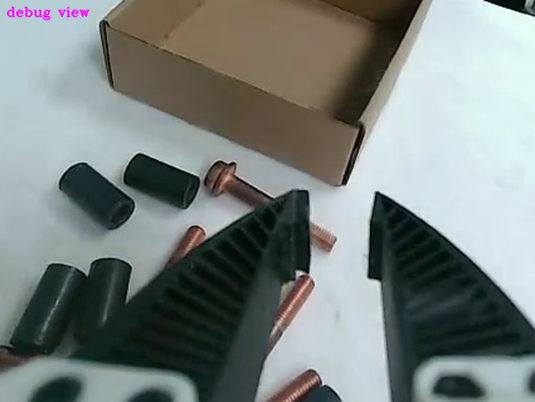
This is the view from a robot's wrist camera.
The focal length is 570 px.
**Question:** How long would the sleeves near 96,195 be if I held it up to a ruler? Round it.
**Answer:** 4 cm

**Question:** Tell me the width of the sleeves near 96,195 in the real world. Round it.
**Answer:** 2 cm

